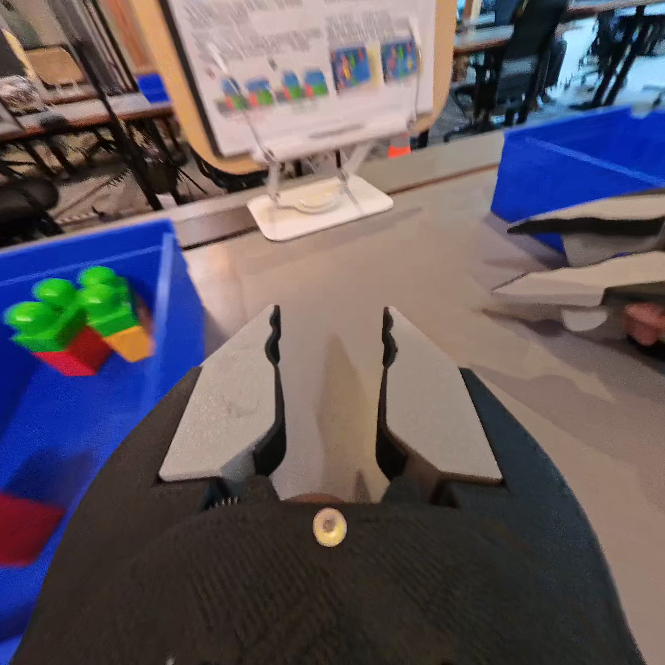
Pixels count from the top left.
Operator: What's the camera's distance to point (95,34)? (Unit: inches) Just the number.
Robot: 47.4
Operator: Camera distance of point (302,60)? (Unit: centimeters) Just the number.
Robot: 29.2
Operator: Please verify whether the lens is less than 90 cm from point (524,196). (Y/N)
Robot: Y.
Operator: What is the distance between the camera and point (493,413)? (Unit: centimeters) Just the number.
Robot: 7.6
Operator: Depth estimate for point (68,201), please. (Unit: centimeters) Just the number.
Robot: 265.2
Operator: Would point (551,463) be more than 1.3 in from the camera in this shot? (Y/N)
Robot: Y.
